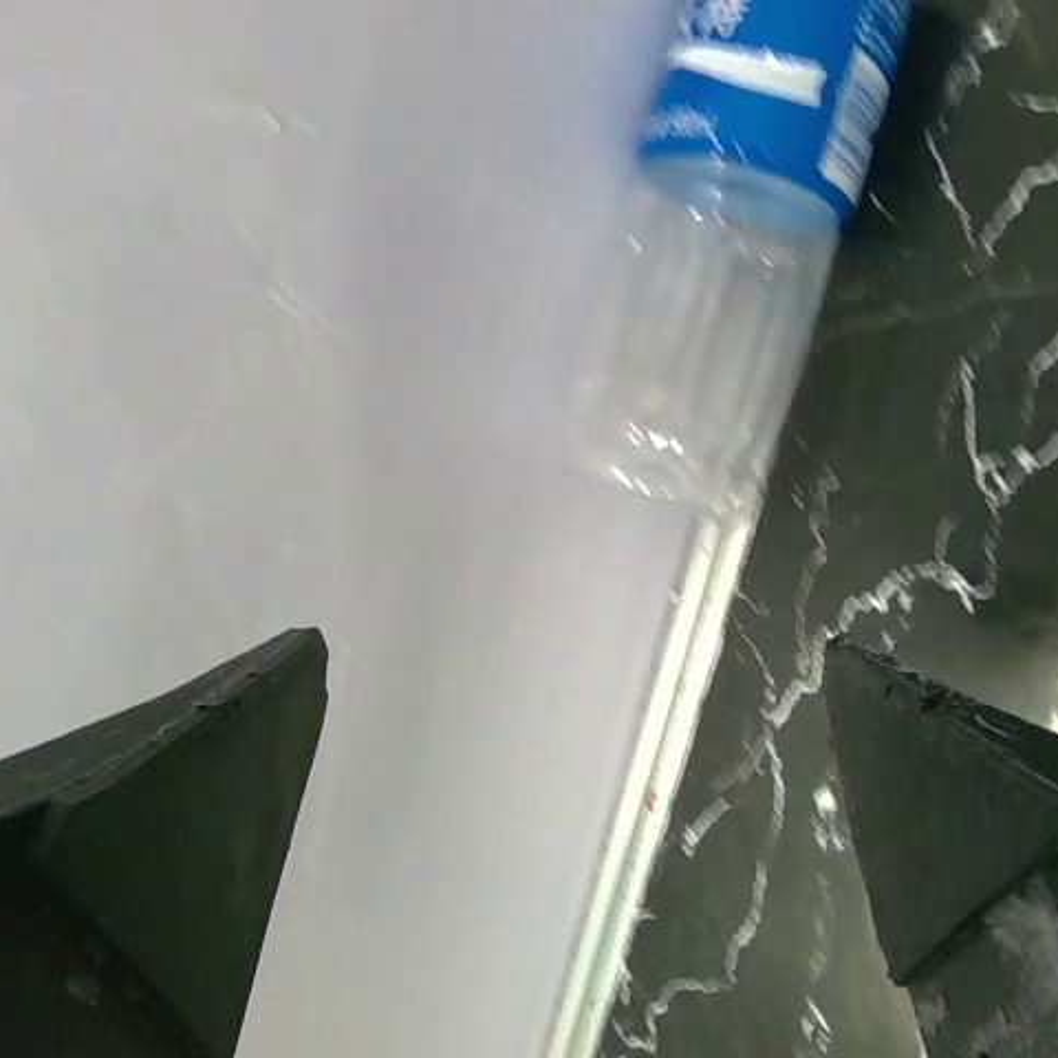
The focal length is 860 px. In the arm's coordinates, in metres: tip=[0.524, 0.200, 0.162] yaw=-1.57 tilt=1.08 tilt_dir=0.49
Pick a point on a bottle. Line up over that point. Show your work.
Bottle: pixel (772, 93)
Spot straight below the gripper: (891, 615)
Offset right in the picture: about -0.009 m
Offset up in the picture: about 0.139 m
Picture right, in the arm's axes = (cos(yaw), sin(yaw)) = (cos(-1.57), sin(-1.57)) = (0.001, -1.000)
Picture up, in the arm's axes = (-sin(yaw), cos(yaw)) = (1.000, 0.001)
Move = offset right * picture right + offset up * picture up = -0.009 * (0.001, -1.000) + 0.139 * (1.000, 0.001) = (0.139, 0.009) m
Target = tip + move = (0.524, 0.200) + (0.139, 0.009) = (0.663, 0.209) m
Distance to move = sqrt(0.139^2 + 0.009^2) = 0.139 m
Already lined up (within 0.02 m)? 0.139 >= 0.02, so no
